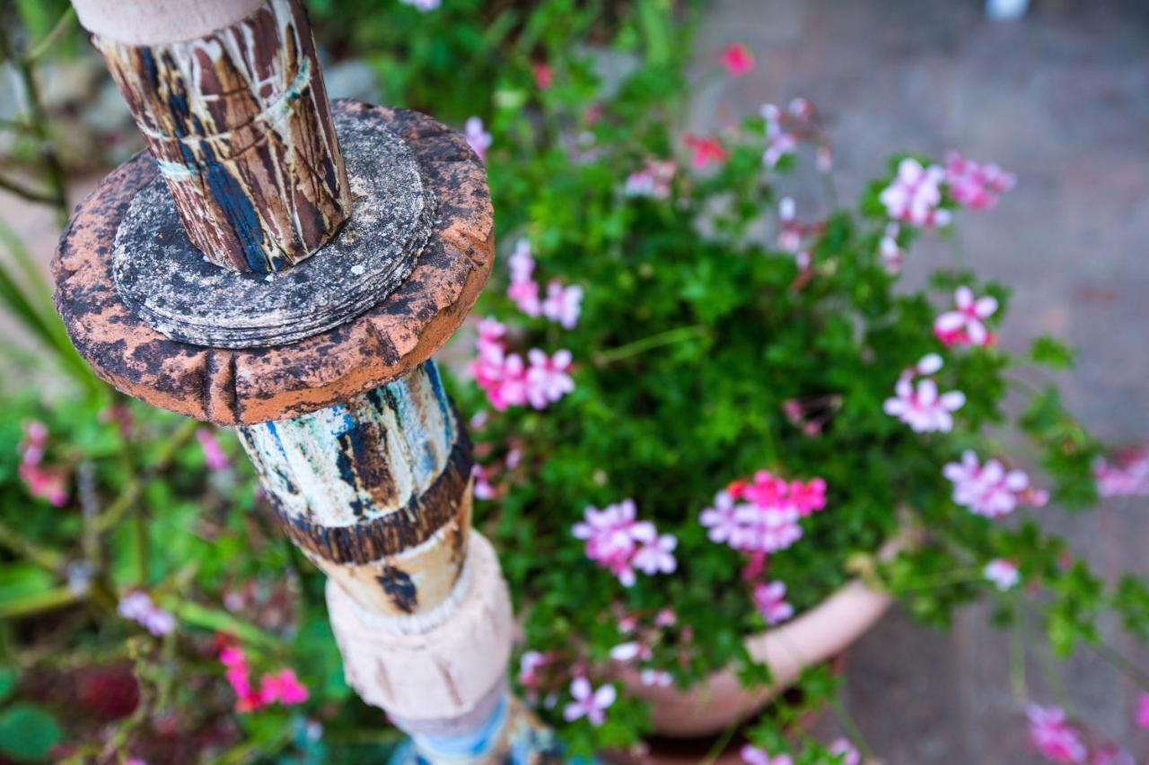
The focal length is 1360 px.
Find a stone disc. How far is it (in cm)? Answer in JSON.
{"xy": [294, 289], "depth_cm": 48.8}
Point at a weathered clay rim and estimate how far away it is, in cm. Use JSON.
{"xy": [300, 360], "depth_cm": 47.9}
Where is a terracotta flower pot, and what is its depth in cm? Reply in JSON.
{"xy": [771, 650], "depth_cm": 91.1}
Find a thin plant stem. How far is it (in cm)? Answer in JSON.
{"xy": [649, 343], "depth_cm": 88.2}
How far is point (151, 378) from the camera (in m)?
0.482
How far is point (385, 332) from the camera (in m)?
0.485
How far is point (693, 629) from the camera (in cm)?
85.1
